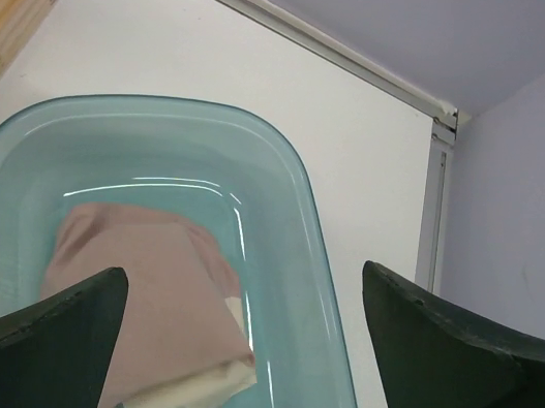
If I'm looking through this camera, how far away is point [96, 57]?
15.8 inches
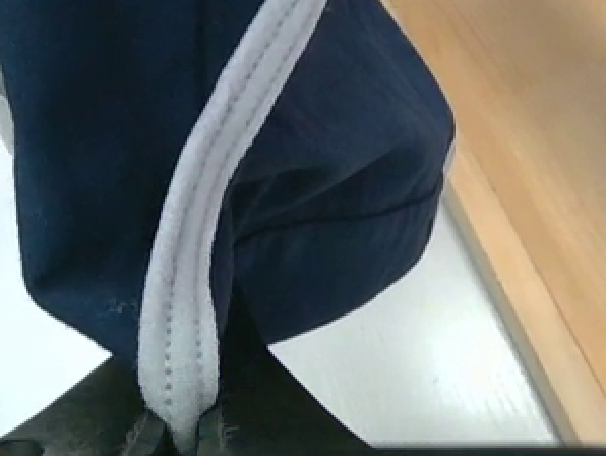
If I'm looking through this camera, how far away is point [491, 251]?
12.9 inches
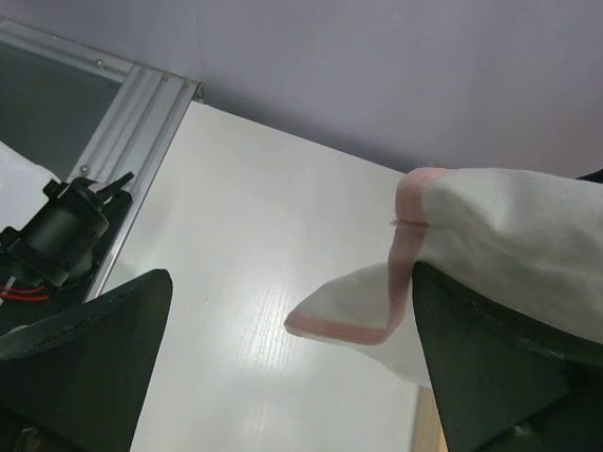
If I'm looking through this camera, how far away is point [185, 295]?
18.4 inches
